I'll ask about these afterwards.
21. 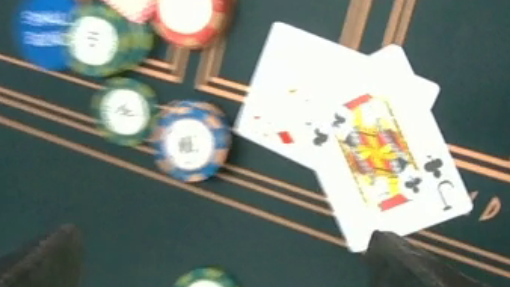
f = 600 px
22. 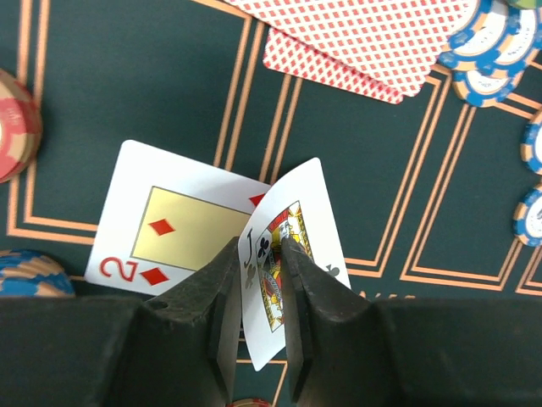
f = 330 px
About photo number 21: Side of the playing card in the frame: right.
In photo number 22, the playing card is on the left.
